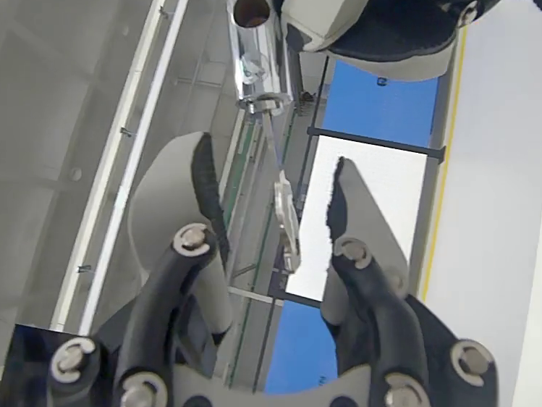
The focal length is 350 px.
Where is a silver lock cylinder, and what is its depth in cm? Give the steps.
Location: (249, 20)
Edge pixels: (228, 28), (279, 21)
Apparent size = √((279 - 228)² + (28 - 21)²) = 51 px
Real size ≈ 1.6 cm
Depth = focal length · real size / apparent size = 350 · 1.6 / 51 = 11.0 cm
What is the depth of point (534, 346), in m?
0.380
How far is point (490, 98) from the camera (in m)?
2.173
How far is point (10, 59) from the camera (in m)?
3.105
